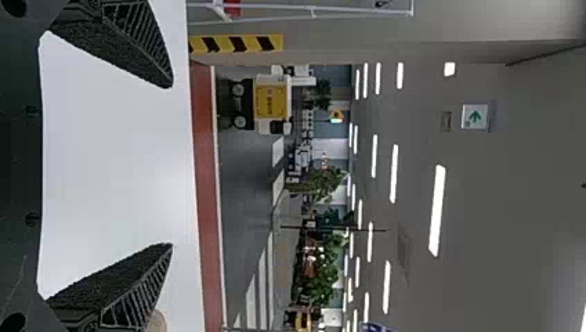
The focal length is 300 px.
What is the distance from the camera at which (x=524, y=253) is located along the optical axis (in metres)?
2.349

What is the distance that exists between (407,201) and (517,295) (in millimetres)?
3159

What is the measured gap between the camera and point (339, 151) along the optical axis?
901.6 cm

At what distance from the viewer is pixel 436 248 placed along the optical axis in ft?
13.362

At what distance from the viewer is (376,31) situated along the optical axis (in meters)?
1.896

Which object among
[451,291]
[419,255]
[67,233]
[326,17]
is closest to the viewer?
[67,233]

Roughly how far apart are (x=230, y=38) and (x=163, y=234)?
1.804m

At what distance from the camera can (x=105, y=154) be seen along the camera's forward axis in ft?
1.156

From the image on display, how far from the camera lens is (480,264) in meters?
2.980

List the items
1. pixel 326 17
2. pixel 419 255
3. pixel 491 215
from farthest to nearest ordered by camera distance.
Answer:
pixel 419 255 → pixel 491 215 → pixel 326 17

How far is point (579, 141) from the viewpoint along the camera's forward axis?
1.866m

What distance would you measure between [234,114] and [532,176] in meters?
3.087

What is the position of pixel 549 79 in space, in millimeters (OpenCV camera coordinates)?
(1834, -610, 2121)

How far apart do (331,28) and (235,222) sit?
2796 millimetres

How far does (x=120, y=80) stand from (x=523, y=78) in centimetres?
295.5

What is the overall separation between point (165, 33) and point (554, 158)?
8.434ft

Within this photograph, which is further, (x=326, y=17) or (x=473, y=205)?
(x=473, y=205)

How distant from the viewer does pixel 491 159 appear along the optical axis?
9.282 ft

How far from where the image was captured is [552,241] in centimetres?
206.9

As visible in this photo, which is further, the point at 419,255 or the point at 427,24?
the point at 419,255

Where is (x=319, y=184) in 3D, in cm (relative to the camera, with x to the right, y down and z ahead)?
(79.5, 59.1, 891.3)

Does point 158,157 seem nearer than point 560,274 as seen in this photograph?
Yes

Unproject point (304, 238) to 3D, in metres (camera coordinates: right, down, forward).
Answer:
(0.418, 2.669, 10.828)
